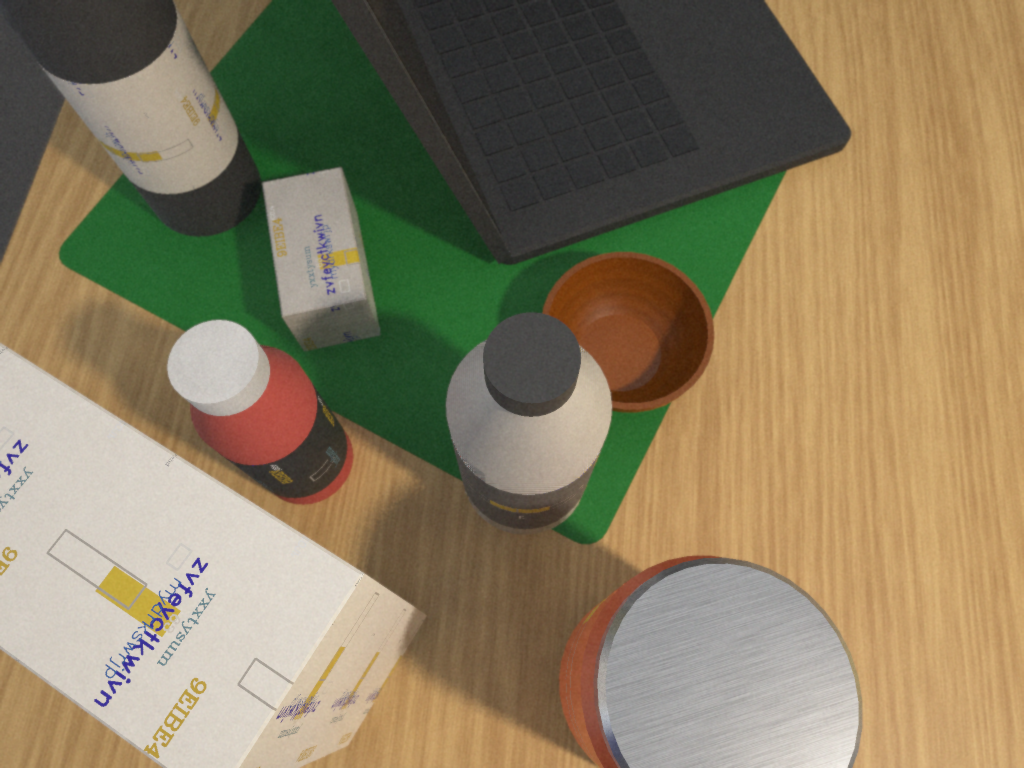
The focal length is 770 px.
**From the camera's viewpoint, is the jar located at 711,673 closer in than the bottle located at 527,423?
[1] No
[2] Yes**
[2] Yes

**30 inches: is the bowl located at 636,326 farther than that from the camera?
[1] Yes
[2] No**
[2] No

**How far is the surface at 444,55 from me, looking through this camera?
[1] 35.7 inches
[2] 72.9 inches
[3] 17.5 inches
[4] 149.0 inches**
[3] 17.5 inches

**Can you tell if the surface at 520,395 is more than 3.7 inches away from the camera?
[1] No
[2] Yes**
[2] Yes

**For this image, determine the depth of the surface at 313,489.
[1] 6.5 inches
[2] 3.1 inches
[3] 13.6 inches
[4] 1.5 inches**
[3] 13.6 inches

